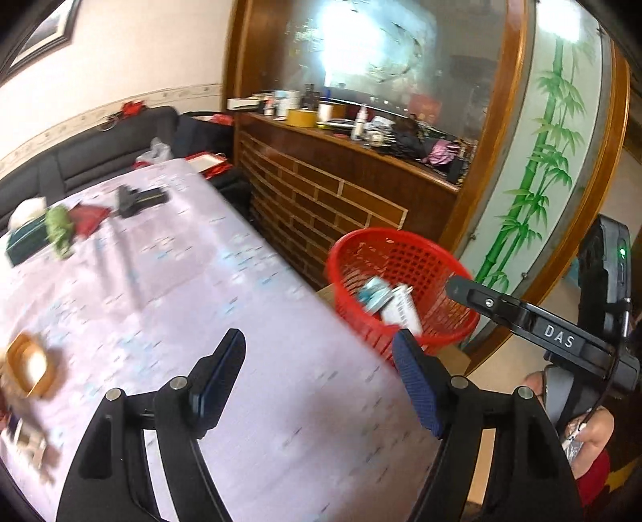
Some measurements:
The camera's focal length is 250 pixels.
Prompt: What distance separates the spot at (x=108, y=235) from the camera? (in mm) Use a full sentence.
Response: The spot at (x=108, y=235) appears at a camera distance of 311 millimeters.

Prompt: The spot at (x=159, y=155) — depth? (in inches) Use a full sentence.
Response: The depth of the spot at (x=159, y=155) is 40.4 inches.

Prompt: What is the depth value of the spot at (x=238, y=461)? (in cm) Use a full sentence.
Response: From the lens, the spot at (x=238, y=461) is about 14.8 centimeters away.

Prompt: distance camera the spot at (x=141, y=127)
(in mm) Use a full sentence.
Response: The camera sees the spot at (x=141, y=127) at a depth of 987 millimeters.

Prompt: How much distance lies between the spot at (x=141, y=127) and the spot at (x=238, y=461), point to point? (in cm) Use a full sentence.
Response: The segment joining the spot at (x=141, y=127) and the spot at (x=238, y=461) has a length of 161.9 centimeters.

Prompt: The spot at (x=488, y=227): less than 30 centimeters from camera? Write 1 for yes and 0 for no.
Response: 0

